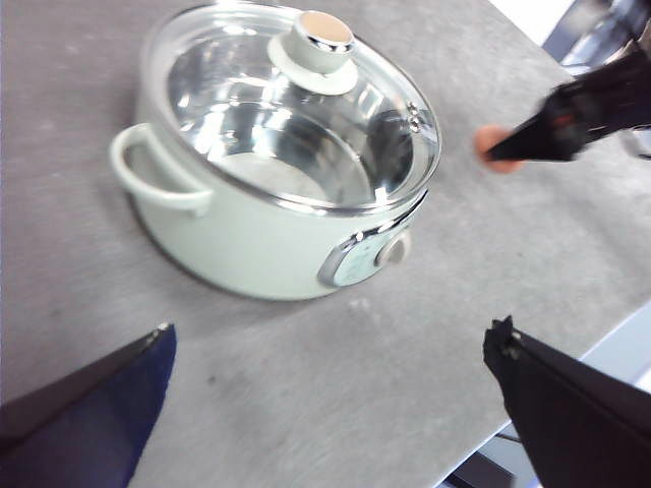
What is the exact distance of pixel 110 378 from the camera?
98mm

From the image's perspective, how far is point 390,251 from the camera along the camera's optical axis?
376 mm

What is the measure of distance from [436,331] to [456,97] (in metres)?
0.446

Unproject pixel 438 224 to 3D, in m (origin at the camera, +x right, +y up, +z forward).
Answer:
(0.125, 0.024, 0.546)

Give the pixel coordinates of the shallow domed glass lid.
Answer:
[296,103]

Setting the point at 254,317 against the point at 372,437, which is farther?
the point at 254,317

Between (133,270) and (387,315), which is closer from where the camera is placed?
(133,270)

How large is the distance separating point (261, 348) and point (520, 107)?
25.67 inches

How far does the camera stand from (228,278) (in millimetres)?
360

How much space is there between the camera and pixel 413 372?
0.415m

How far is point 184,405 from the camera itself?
334 mm

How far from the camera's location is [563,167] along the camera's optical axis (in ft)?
2.377

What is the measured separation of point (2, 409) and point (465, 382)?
0.401 meters

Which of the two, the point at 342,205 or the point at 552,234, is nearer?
the point at 342,205

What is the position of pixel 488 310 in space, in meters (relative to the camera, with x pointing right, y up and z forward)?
(0.165, -0.070, 0.492)

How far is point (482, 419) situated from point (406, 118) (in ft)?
0.921

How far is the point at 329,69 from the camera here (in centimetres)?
33.0

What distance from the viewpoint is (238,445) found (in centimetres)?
33.1
